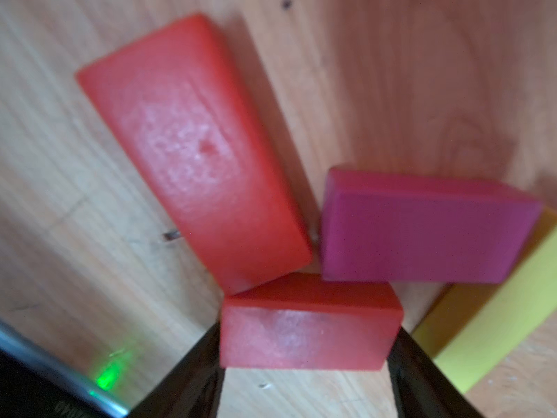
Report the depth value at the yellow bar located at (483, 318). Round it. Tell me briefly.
In camera coordinates, the yellow bar located at (483, 318) has a depth of 0.09 m.
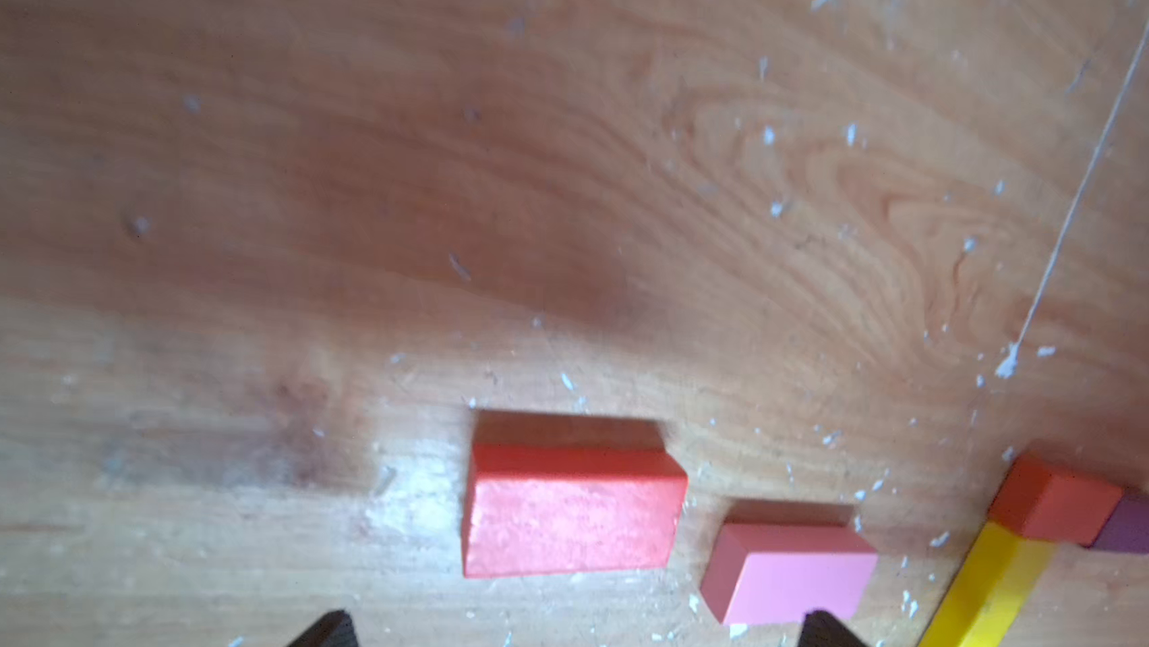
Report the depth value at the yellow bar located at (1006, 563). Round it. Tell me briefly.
In camera coordinates, the yellow bar located at (1006, 563) has a depth of 0.20 m.
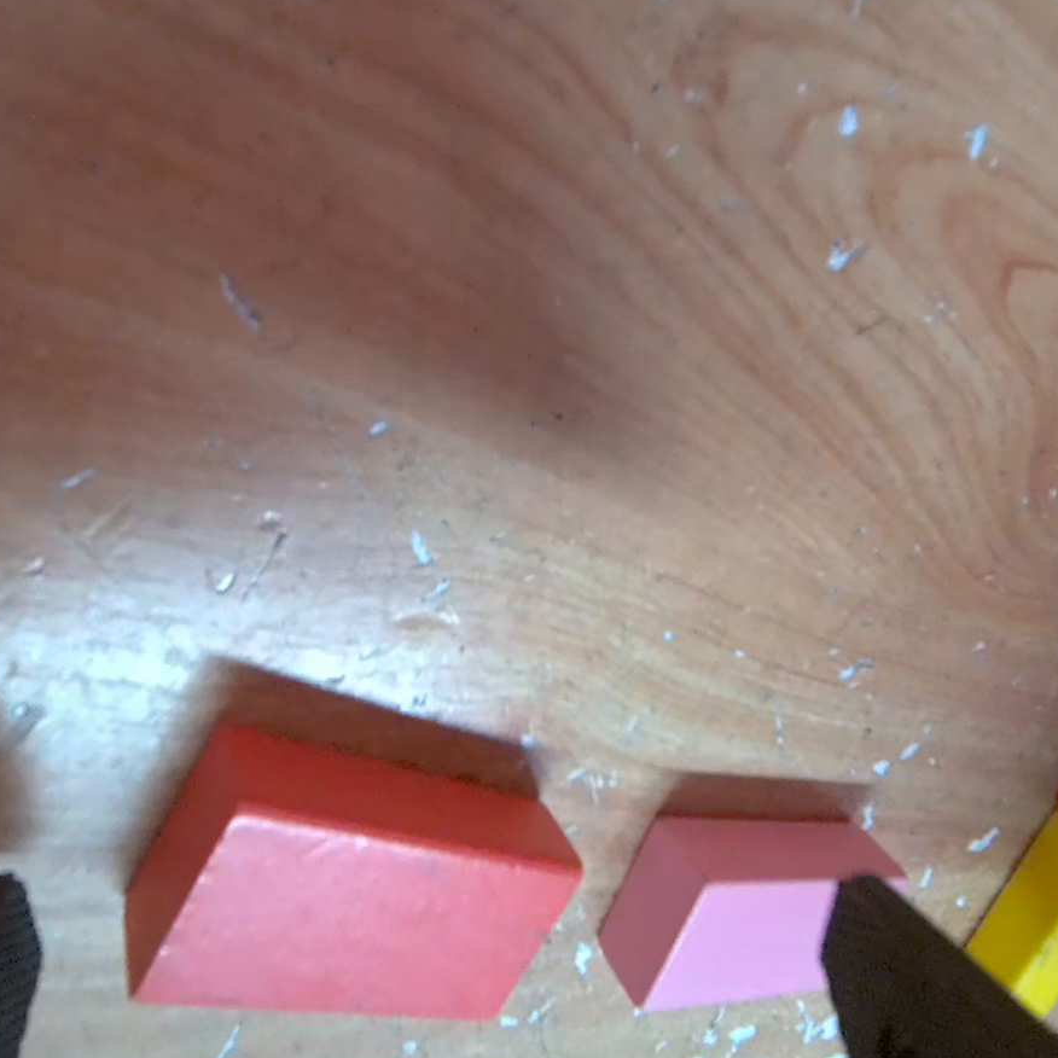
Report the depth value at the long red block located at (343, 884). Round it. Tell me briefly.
In camera coordinates, the long red block located at (343, 884) has a depth of 0.11 m.
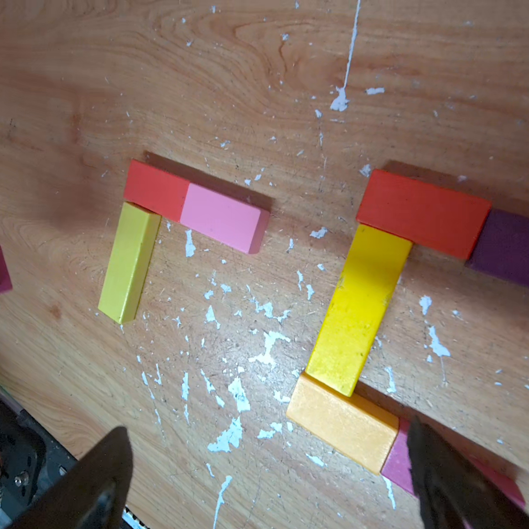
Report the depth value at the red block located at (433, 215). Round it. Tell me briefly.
In camera coordinates, the red block located at (433, 215) has a depth of 0.16 m.
